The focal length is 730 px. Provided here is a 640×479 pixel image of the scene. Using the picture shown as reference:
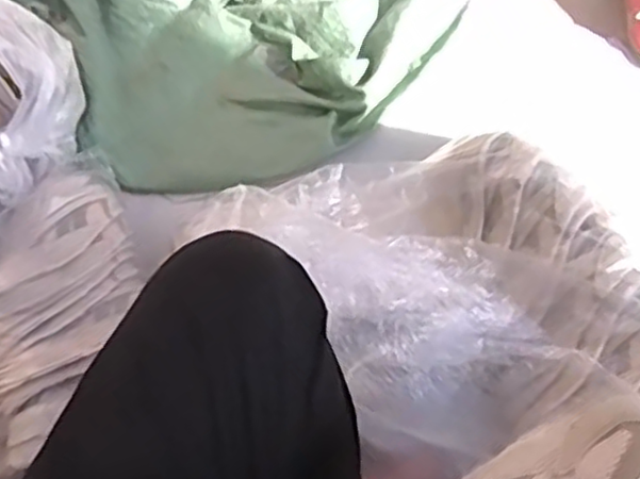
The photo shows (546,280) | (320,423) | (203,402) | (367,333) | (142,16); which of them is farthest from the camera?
(142,16)

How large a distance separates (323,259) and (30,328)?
0.954ft

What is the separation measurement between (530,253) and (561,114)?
1.075 feet

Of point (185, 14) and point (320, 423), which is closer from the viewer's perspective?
point (320, 423)

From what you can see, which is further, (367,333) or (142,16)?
(142,16)

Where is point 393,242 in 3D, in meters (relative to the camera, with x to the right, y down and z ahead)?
(0.075, 0.003, 0.740)

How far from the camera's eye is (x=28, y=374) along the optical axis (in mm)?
669

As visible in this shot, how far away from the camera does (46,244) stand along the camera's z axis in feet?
2.60

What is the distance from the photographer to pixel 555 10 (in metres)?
1.09

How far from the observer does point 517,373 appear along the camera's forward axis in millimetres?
767

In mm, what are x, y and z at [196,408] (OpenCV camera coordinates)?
(-71, 98, 424)

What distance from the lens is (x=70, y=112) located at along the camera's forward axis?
0.94m

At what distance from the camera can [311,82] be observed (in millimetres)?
992

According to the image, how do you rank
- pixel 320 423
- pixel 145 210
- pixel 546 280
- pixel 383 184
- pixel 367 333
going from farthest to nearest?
pixel 145 210 > pixel 383 184 > pixel 546 280 > pixel 367 333 > pixel 320 423

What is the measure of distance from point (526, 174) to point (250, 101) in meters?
0.42

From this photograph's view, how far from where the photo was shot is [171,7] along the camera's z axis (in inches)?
43.47

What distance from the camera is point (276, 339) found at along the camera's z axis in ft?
1.44

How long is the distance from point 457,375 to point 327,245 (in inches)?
7.35

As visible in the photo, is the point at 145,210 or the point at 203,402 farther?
the point at 145,210

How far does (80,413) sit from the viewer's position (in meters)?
0.43

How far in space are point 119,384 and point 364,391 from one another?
307 mm

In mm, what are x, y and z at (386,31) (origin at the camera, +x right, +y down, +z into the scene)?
(91, -283, 1006)

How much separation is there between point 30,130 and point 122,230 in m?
0.15
